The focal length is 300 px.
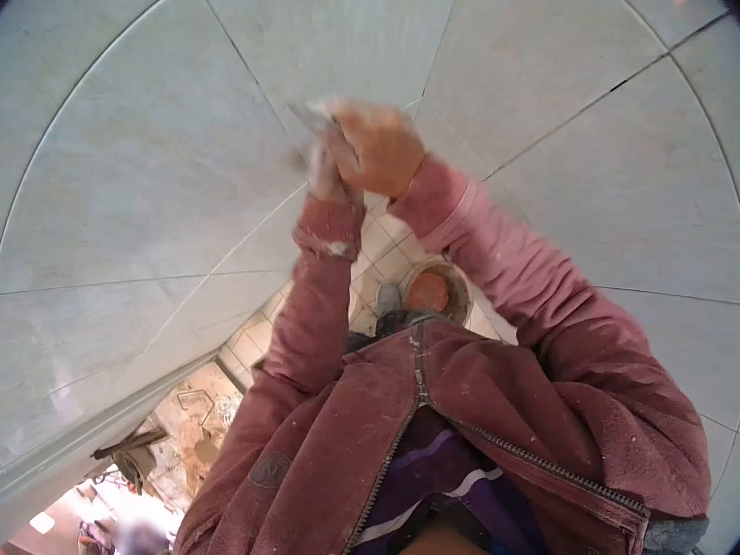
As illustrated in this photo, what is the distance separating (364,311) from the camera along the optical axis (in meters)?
1.201

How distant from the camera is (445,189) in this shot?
0.236 meters

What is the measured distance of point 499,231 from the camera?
0.240 meters

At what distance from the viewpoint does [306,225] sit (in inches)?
13.10

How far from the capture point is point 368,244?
120.4cm

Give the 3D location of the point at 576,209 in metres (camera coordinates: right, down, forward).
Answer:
(0.286, -0.095, 0.329)

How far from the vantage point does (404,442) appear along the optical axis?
0.201 meters

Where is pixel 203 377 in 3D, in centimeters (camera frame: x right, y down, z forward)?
(-76.3, 45.8, 114.8)

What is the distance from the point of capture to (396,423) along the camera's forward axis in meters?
0.213

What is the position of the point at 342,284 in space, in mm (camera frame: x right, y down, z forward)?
(-31, 8, 338)

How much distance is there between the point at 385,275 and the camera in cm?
121.2

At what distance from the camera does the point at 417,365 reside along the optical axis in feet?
0.942

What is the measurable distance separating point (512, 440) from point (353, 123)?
0.804ft
